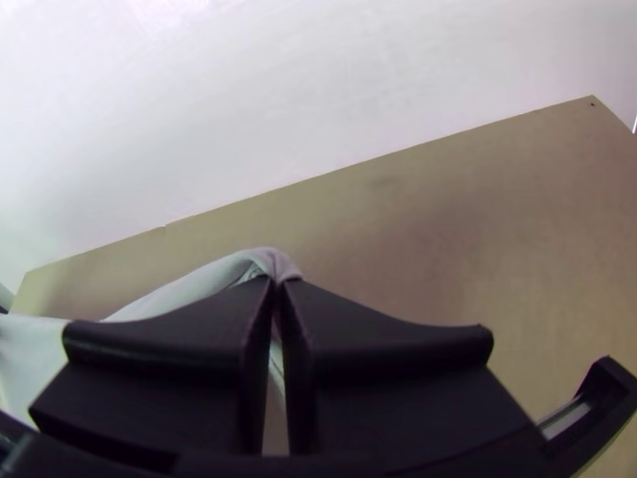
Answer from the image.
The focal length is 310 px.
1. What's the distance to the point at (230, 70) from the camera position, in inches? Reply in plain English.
Depth: 9.8 inches.
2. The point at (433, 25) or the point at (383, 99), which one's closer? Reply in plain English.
Looks like the point at (433, 25).
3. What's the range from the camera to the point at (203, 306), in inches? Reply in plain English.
Depth: 2.5 inches.
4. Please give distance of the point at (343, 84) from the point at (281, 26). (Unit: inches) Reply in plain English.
Just about 3.3 inches.
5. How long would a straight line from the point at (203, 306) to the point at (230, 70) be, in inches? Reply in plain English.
It's about 10.3 inches.
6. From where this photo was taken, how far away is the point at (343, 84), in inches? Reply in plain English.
10.6 inches or so.
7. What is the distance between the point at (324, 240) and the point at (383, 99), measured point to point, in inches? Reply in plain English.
Approximately 6.1 inches.
